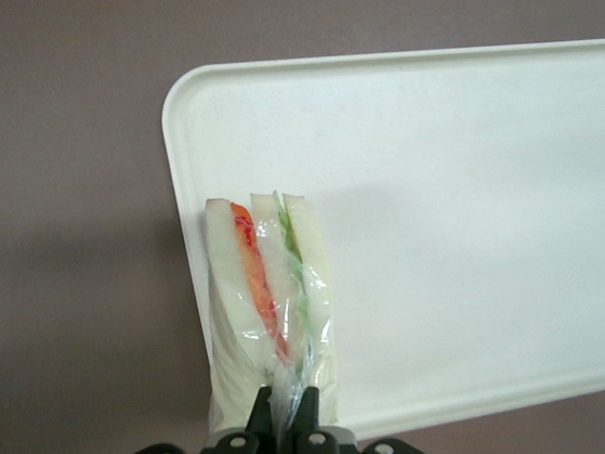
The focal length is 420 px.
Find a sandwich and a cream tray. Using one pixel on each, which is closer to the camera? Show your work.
Sandwich: at (270, 302), depth ≈ 17.5 cm
Cream tray: at (485, 216), depth ≈ 30.7 cm
Depths: 17.5 < 30.7
Answer: sandwich
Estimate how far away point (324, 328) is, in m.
0.177
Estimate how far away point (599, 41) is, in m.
0.291
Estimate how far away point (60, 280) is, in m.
0.269
